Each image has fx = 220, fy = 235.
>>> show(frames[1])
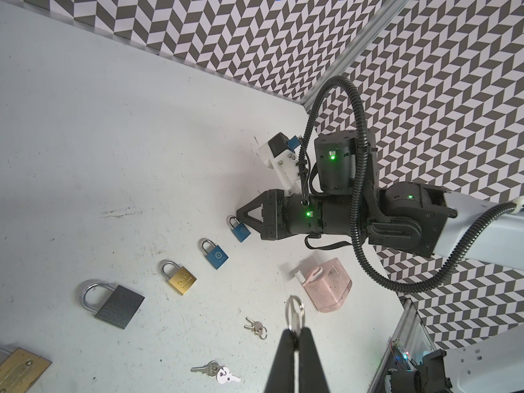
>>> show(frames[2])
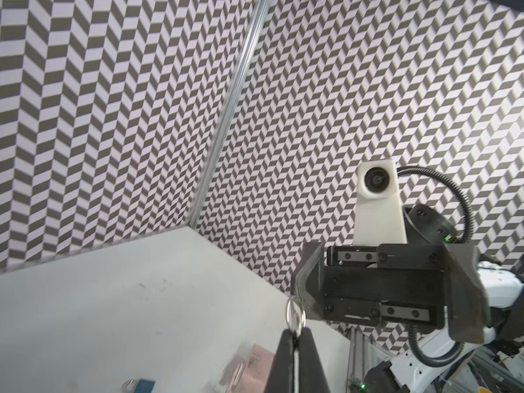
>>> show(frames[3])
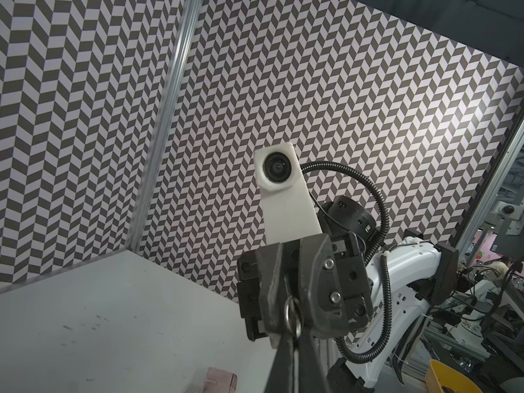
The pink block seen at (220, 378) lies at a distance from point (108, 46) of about 28.0 inches.
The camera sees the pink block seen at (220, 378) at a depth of 15.6 inches.
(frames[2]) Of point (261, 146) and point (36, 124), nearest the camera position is point (36, 124).
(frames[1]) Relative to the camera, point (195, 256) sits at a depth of 12.3 inches.
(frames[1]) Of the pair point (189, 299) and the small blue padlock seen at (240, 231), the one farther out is the small blue padlock seen at (240, 231).
